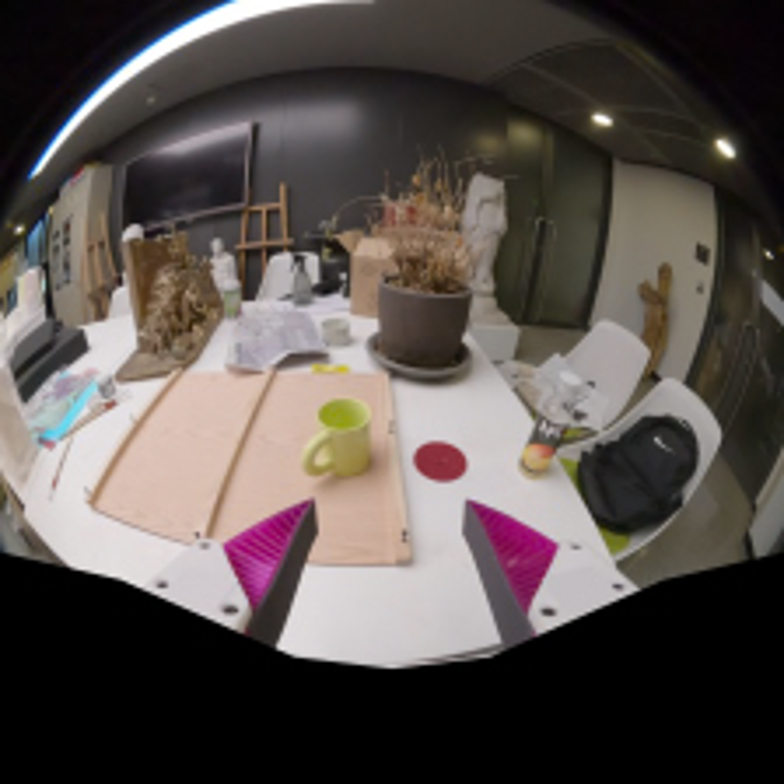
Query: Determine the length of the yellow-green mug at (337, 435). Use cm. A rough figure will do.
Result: 11 centimeters
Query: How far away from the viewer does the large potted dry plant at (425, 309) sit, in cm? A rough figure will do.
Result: 63 centimeters
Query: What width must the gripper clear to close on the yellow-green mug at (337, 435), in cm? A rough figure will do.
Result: 7 centimeters
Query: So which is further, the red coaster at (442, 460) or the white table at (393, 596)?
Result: The red coaster
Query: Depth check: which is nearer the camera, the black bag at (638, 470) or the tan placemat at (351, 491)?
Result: The tan placemat
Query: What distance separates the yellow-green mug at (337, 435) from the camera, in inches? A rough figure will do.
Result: 16 inches
